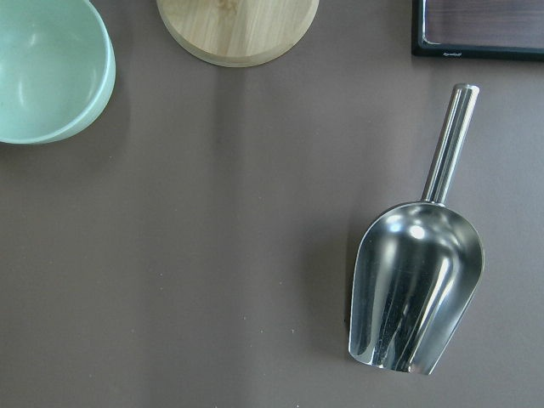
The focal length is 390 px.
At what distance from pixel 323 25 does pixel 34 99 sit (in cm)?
26.8

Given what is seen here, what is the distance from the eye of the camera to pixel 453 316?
1.041ft

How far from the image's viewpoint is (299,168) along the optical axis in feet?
1.16

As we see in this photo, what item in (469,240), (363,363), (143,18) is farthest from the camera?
(143,18)

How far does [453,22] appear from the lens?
35.3 centimetres

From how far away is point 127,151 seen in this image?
0.35m

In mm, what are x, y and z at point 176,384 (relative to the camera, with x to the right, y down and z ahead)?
(-84, 158, 341)

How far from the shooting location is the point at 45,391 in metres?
0.34

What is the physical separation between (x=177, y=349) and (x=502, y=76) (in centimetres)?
38.0

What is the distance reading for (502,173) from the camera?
34.9 cm

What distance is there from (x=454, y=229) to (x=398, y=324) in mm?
89

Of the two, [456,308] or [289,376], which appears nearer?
[456,308]

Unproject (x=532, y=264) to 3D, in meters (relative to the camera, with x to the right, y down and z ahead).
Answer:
(0.227, 0.054, 0.343)

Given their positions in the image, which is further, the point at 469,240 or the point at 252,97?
the point at 252,97

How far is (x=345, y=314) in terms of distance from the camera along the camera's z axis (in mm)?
343

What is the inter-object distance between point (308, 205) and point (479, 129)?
168 mm

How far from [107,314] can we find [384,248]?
0.24 meters

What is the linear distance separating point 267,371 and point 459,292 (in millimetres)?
173

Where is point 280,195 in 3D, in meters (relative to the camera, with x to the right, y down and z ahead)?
(0.006, -0.007, 0.351)

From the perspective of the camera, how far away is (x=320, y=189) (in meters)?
0.35

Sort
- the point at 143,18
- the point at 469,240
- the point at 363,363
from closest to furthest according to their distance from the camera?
the point at 469,240 → the point at 363,363 → the point at 143,18

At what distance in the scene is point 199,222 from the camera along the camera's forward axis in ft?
1.15
